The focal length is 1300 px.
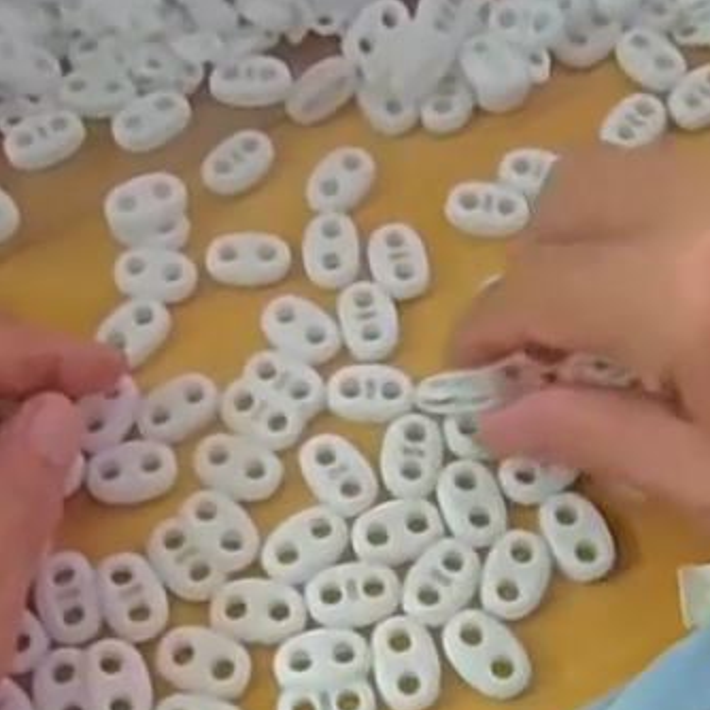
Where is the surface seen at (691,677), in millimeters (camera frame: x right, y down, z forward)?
(74, 70, 282)

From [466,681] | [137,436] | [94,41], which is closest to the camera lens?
[466,681]

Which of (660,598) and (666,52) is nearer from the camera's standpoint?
(660,598)

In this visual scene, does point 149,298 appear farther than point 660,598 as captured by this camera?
Yes

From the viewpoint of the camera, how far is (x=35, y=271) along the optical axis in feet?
1.203

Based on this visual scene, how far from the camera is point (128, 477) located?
32.2 centimetres

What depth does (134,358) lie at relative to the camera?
0.338m

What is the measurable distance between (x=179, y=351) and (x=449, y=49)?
0.119m

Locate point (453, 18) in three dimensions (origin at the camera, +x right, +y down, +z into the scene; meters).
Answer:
(0.028, -0.096, 0.379)

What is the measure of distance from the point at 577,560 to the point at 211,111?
0.162 m

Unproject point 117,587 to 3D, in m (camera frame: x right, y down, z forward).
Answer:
(-0.057, 0.056, 0.307)

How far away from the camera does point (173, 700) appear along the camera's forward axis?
0.296 metres

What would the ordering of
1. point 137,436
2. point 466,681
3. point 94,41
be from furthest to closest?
1. point 94,41
2. point 137,436
3. point 466,681

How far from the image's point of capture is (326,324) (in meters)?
0.342

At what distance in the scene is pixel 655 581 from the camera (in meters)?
0.311

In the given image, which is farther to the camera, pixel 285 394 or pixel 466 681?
pixel 285 394

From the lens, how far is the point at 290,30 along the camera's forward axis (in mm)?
377

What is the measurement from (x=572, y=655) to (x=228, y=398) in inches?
4.18

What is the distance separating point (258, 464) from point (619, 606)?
0.310 ft

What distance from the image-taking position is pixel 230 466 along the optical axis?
1.058 ft

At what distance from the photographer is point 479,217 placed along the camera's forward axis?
0.357m

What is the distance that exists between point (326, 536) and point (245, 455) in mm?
29

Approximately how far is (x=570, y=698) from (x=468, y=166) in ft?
0.506
